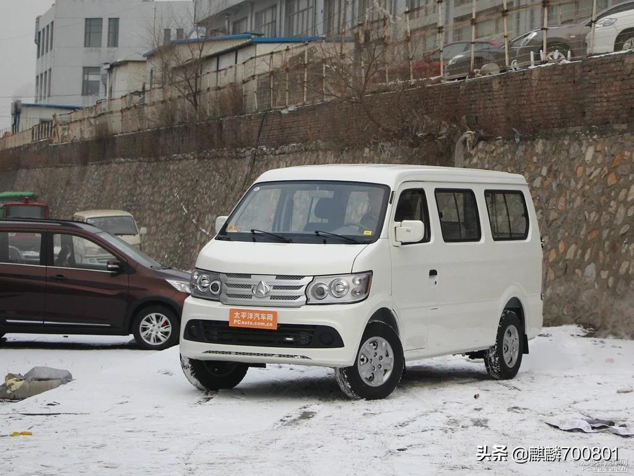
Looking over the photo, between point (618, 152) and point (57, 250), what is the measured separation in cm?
793

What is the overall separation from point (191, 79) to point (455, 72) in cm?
2109

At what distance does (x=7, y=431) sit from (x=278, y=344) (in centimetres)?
220

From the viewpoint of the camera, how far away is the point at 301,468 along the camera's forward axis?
20.7 ft

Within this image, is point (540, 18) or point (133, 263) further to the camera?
point (540, 18)

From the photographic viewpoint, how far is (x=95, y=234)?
49.0 ft

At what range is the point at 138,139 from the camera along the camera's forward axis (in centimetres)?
4338

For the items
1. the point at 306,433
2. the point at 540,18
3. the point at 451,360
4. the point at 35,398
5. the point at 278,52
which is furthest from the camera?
the point at 278,52

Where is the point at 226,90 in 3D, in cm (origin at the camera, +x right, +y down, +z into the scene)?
(-292, -477, 3556)

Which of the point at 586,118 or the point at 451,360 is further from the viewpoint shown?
the point at 586,118

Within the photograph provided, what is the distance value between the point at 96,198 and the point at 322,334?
41186 millimetres

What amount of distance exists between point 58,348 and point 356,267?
7351 mm

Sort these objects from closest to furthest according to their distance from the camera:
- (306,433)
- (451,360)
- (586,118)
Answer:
(306,433) < (451,360) < (586,118)

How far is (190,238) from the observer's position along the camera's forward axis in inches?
1367

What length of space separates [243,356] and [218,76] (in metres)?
31.2

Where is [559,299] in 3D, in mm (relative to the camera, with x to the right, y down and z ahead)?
(3485, 886, 15758)

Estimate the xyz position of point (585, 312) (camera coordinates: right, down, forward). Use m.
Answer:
(3.70, 1.02, 15.11)

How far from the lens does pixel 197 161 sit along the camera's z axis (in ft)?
119

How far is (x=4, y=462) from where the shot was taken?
6457 millimetres

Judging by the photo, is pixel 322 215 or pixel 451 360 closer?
pixel 322 215

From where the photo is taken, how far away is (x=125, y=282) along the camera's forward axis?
577 inches

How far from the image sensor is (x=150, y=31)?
5444 cm

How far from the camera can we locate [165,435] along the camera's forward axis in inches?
290
